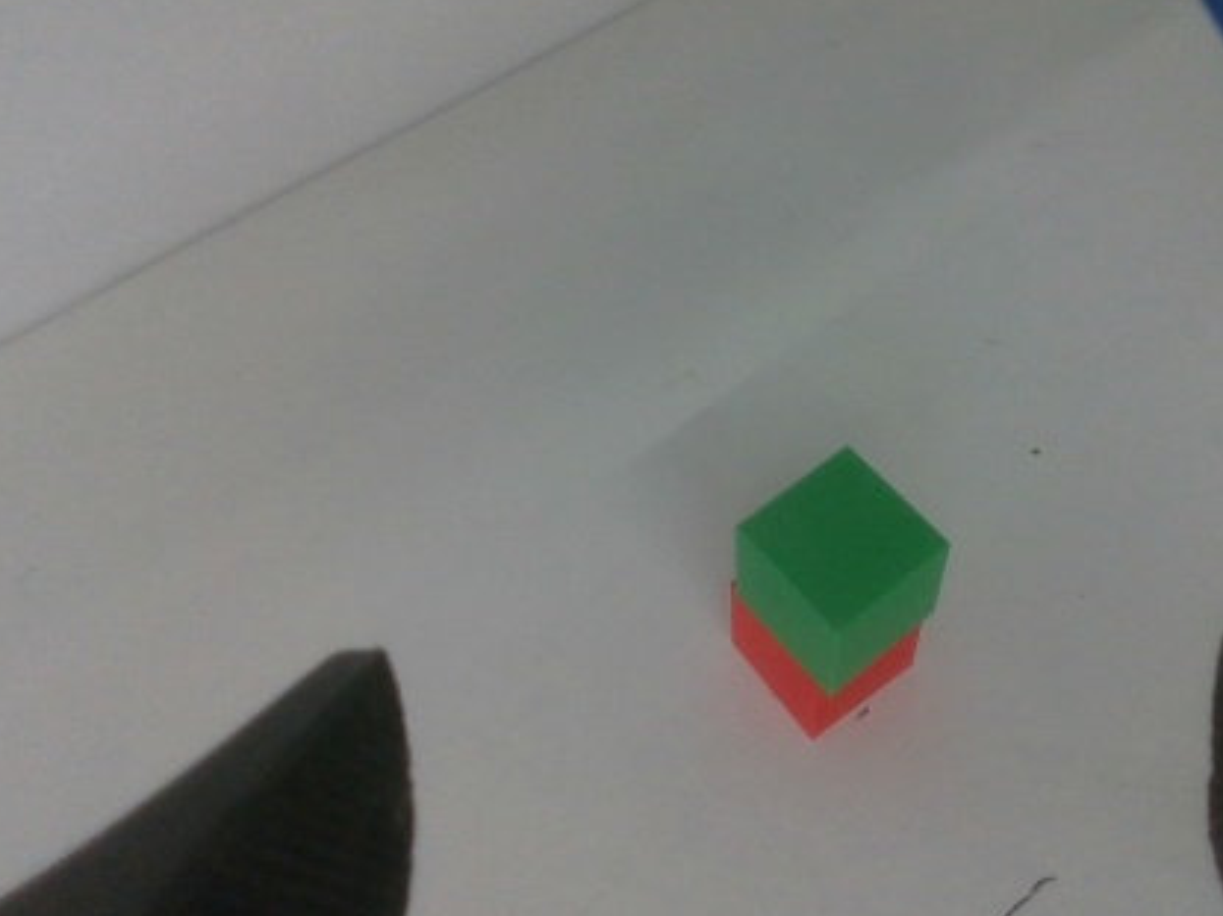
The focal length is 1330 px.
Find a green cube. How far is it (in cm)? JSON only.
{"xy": [841, 546], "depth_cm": 42.3}
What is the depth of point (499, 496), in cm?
57.1
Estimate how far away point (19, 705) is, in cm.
50.5
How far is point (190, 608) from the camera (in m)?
0.531
